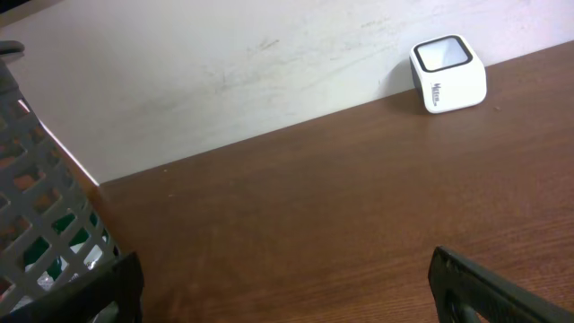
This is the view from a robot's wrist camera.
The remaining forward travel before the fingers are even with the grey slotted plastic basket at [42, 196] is twelve centimetres.
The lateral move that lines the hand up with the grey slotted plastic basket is twenty centimetres to the left.
